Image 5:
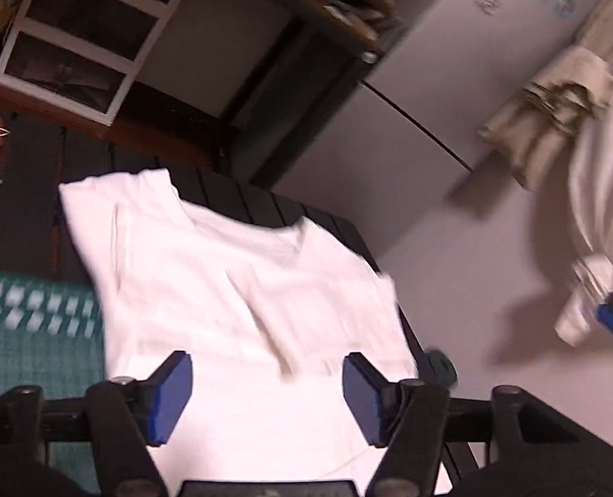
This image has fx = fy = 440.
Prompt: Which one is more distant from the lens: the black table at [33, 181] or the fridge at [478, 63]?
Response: My answer is the fridge.

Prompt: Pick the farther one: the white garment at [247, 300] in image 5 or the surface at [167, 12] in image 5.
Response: The more distant is the surface at [167, 12] in image 5.

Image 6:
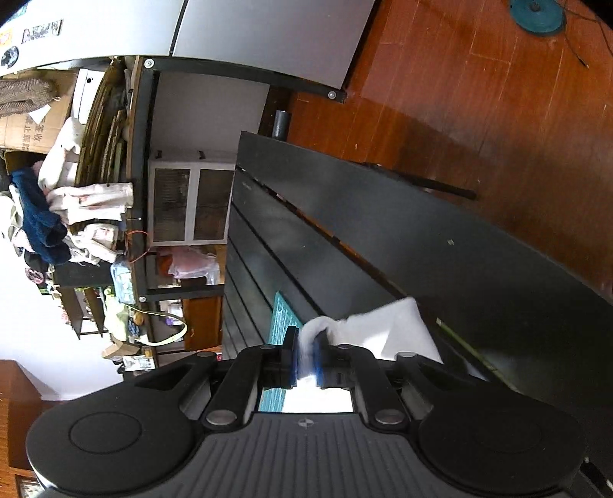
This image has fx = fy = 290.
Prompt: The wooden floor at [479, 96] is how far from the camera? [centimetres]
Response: Looks like 49.8 centimetres.

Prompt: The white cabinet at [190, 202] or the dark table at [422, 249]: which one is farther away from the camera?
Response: The white cabinet sits farther back.

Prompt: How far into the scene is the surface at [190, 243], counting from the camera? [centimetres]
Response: Approximately 137.8 centimetres.

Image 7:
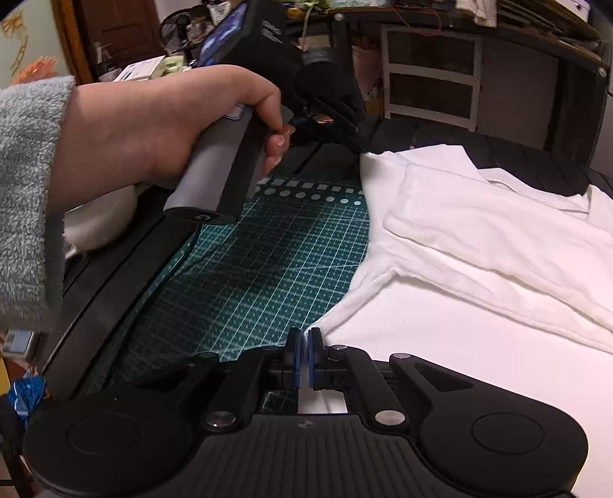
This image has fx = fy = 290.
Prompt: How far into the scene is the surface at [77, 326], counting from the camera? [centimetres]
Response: That's 19.9 centimetres.

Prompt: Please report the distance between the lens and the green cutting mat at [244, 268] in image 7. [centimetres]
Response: Looks like 22.1 centimetres.

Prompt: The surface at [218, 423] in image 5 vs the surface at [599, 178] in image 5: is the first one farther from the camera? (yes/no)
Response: No.

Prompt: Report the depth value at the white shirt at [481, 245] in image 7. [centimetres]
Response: 19.2 centimetres from the camera.

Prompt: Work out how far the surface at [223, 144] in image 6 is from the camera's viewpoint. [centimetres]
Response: That's 130.6 centimetres.

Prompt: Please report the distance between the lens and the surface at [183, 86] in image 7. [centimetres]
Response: I'd estimate 12.2 centimetres.

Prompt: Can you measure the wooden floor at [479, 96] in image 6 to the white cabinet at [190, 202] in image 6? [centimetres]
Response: Roughly 122.6 centimetres in a straight line.

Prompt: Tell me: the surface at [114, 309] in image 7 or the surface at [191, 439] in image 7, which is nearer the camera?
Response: That's the surface at [191, 439] in image 7.

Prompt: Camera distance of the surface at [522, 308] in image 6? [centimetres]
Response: The depth is 9.0 centimetres.

